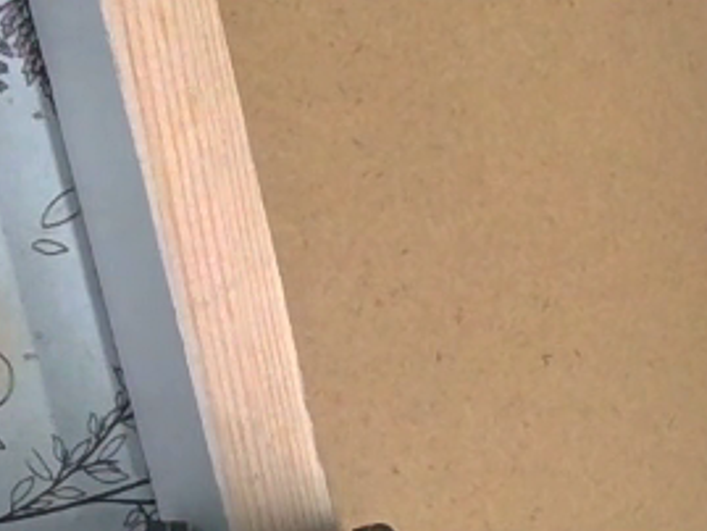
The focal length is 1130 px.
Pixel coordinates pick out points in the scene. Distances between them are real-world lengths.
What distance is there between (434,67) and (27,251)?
6.9 centimetres

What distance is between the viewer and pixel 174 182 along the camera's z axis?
0.140m

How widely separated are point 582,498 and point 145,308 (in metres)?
0.086

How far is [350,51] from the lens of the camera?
0.167 m

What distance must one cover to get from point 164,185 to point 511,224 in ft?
0.212

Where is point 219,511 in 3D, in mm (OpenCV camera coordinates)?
(-17, 31, 140)

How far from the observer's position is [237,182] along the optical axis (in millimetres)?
145

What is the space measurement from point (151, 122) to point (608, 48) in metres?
0.091

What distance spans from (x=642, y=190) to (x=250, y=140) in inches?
3.04

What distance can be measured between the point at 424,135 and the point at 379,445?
47mm

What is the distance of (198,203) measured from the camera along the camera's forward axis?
142 mm

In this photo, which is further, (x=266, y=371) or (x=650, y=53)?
(x=650, y=53)

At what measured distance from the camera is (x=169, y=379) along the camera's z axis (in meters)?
0.141

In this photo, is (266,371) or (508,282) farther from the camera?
(508,282)

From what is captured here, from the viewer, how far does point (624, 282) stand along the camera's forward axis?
196 millimetres

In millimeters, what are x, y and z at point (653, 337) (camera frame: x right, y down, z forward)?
(52, 13, 199)

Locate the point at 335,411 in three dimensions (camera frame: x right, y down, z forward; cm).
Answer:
(-0.3, 2.1, 16.0)

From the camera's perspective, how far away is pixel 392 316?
0.168 m

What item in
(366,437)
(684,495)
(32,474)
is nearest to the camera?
(32,474)

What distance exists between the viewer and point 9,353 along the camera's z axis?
14.0 centimetres

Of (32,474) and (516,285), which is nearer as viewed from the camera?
(32,474)

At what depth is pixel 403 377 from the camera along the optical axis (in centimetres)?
16.8

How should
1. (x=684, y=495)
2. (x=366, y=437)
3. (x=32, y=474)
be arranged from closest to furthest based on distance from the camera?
(x=32, y=474), (x=366, y=437), (x=684, y=495)
